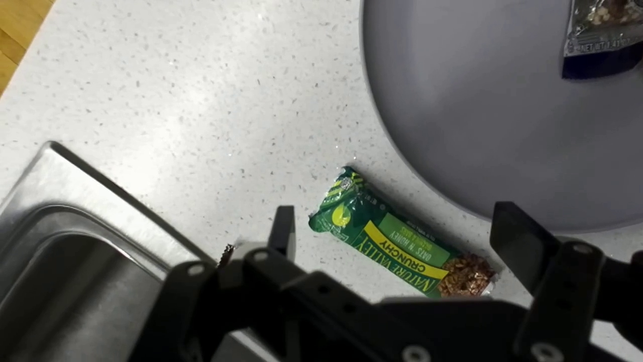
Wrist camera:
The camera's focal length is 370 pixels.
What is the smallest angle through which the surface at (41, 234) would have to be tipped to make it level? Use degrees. 10
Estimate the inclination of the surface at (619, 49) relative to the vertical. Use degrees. 75
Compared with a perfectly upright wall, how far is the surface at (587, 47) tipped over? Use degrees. 76
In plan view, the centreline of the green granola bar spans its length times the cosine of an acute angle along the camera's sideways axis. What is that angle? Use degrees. 33
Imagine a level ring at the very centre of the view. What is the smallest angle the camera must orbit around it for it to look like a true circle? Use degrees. 18
